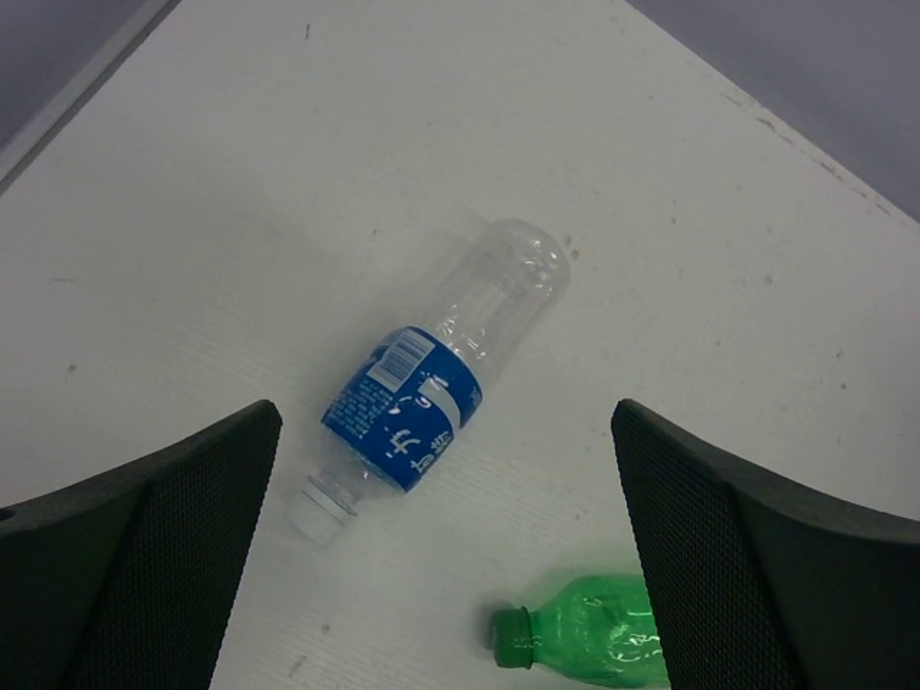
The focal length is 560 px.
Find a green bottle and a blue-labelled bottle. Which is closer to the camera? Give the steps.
Green bottle: at (595, 636), depth ≈ 31.3 cm
Blue-labelled bottle: at (413, 394), depth ≈ 28.0 cm
Comparison: 28.0 < 31.3
Answer: blue-labelled bottle
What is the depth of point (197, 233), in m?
0.325
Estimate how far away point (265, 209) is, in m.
0.341
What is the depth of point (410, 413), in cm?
27.8
